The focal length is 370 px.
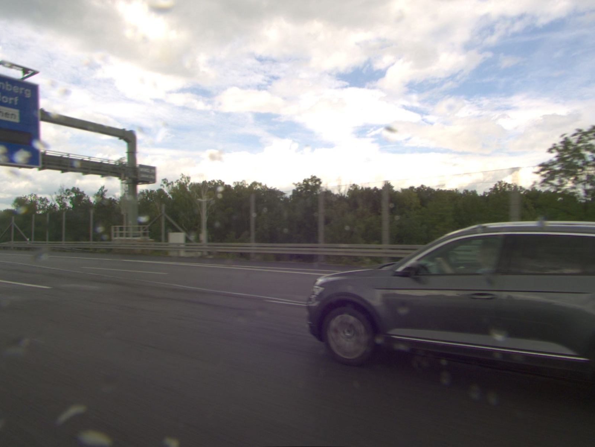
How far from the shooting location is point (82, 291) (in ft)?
31.7

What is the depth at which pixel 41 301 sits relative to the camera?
8464mm

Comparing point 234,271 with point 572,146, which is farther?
point 572,146

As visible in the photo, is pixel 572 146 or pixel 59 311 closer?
pixel 59 311

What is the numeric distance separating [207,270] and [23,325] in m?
8.89

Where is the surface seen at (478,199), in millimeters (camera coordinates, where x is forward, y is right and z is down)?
(74397, 37201, -4646)

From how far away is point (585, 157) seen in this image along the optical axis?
41.5m

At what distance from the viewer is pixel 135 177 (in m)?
31.8

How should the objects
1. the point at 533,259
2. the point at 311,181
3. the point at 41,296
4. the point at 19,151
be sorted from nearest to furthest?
the point at 533,259
the point at 41,296
the point at 19,151
the point at 311,181

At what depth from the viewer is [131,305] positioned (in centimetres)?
774

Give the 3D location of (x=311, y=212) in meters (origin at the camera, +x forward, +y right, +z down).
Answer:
(56.54, 2.14, -1.58)

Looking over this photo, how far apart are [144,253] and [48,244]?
50.8 ft

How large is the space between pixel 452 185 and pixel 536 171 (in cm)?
3062

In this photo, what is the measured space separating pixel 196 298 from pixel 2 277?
367 inches

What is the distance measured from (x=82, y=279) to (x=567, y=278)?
522 inches

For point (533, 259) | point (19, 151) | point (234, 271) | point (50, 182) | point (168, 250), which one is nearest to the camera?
point (533, 259)

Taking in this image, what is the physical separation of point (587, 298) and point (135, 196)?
34.5 metres

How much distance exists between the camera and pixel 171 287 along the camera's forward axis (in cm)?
1015

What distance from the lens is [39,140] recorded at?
25.2m

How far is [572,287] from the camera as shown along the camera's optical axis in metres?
2.99

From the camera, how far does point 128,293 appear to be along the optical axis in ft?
30.0

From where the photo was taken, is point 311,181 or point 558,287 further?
point 311,181

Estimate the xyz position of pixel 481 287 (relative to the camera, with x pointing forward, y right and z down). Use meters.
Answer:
(3.36, 1.71, 0.57)
